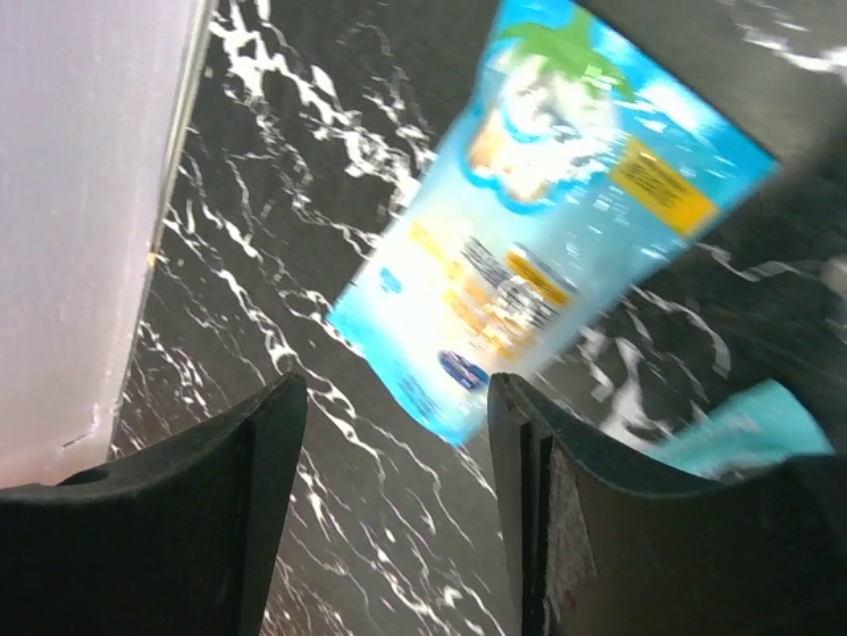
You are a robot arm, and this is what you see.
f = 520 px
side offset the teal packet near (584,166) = Right: 0.060 m.
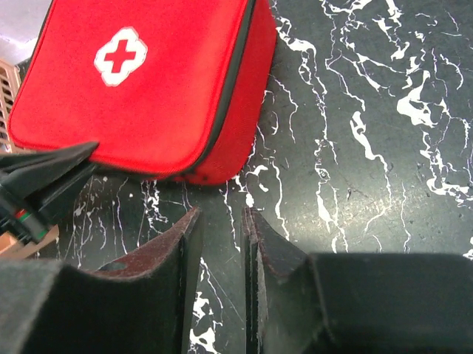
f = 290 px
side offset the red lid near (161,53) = Left: 0.057 m.
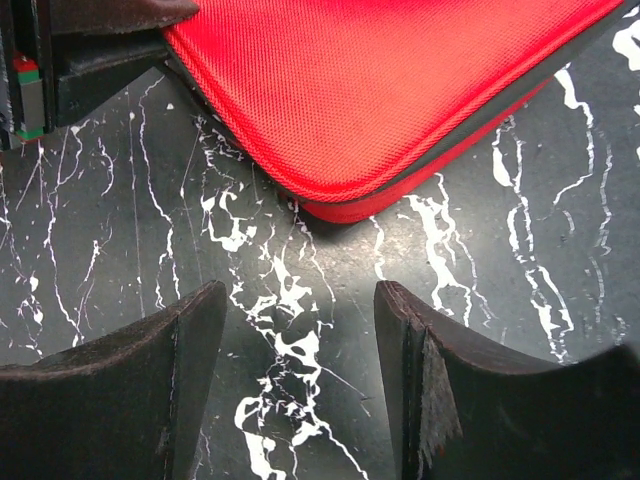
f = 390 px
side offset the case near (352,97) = Right: 0.023 m.
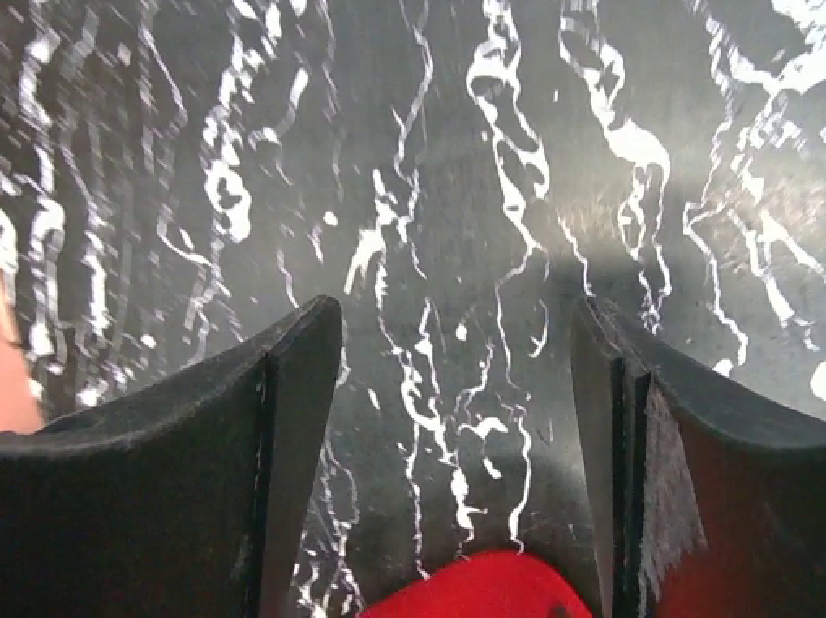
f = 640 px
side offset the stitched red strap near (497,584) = Right: 0.011 m.
